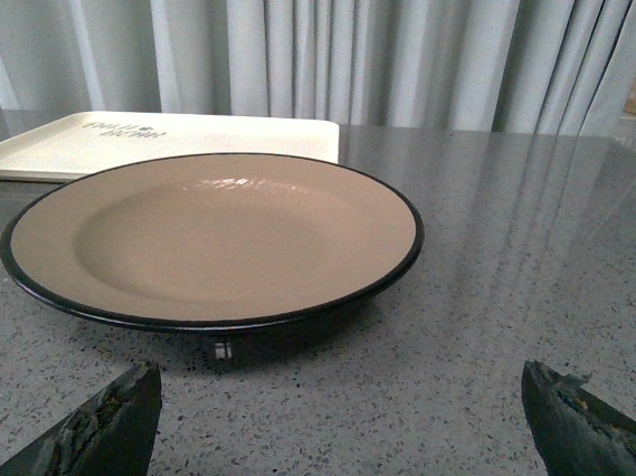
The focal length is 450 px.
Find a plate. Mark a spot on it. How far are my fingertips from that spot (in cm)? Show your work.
Where the fingertips would meet: pixel (330, 373), depth: about 10.0 cm
Plate: pixel (219, 243), depth: about 28.1 cm
Ahead = object depth - fingertip depth = 28.1 - 10.0 = 18.1 cm
Right of the fingertips: about -5.6 cm
Down from the fingertips: about -4.2 cm
Straight-line distance = sqrt(ahead^2 + right^2 + down^2) = sqrt(18.1^2 + (-5.6)^2 + (-4.2)^2) = 19.4 cm
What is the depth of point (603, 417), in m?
0.078
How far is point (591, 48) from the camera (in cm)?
58.8
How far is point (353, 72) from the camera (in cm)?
64.4
